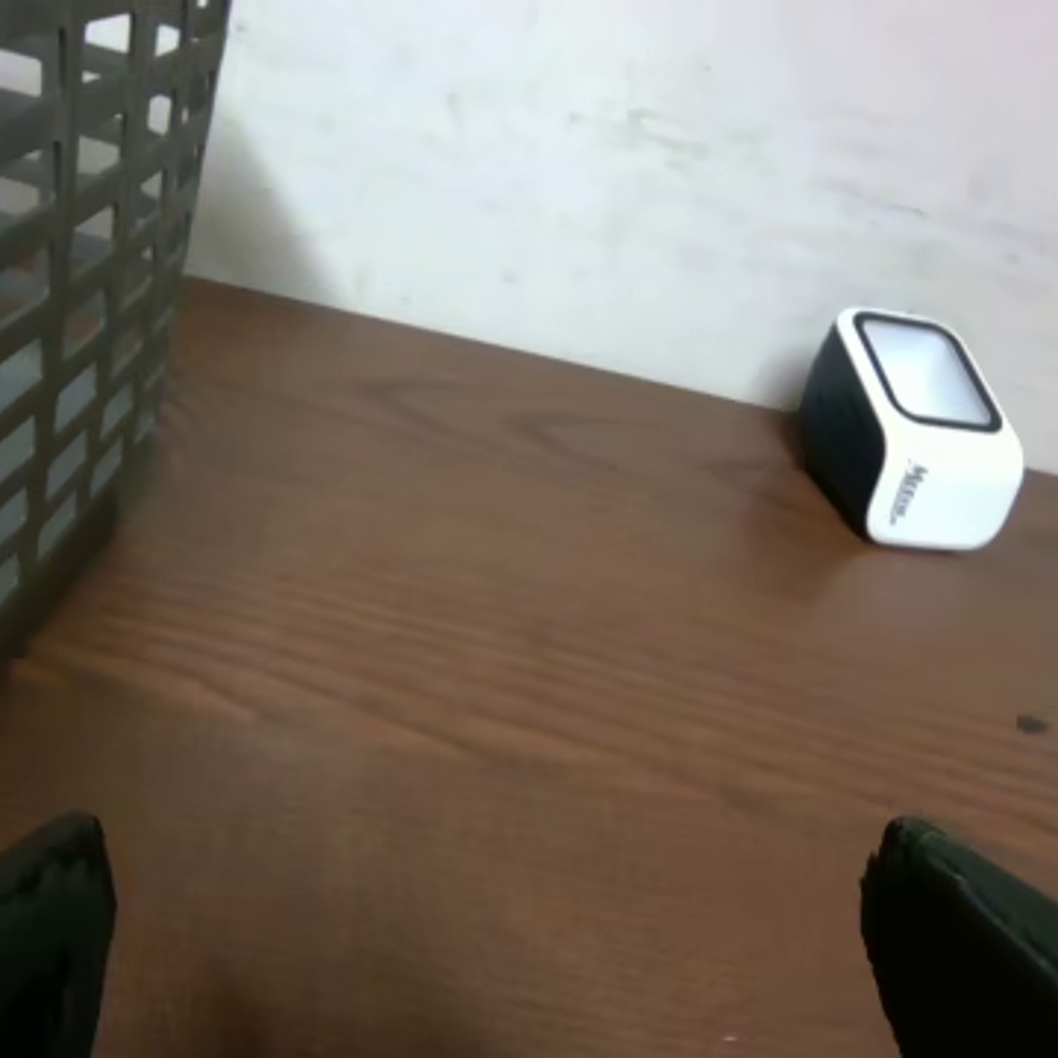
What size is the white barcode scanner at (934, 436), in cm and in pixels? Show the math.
True size ≈ 12.0 cm
Opposite edges: (800, 410), (1022, 454)
Apparent size = √((1022 - 800)² + (454 - 410)²) = 226 px
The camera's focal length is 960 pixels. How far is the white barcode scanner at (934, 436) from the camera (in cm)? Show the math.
Distance = focal length · true size / apparent size = 960 · 12.0 / 226 = 51.0 cm
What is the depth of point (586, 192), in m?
0.56
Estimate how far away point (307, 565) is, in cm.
38.8
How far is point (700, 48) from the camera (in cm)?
51.5
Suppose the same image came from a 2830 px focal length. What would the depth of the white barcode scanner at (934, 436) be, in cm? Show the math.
Distance = focal length · true size / apparent size = 2830 · 12.0 / 226 = 150.3 cm
